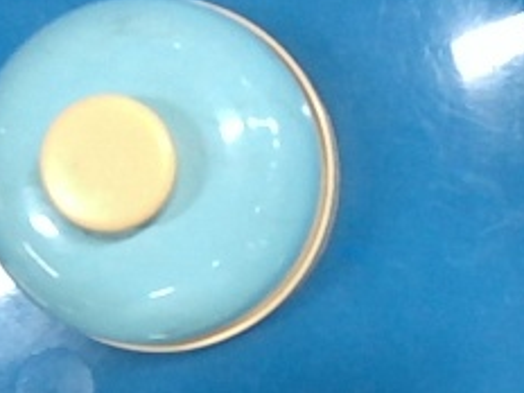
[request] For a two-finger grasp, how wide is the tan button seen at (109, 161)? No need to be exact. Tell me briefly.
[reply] The real-world width of the tan button seen at (109, 161) is close to 0.02 m.
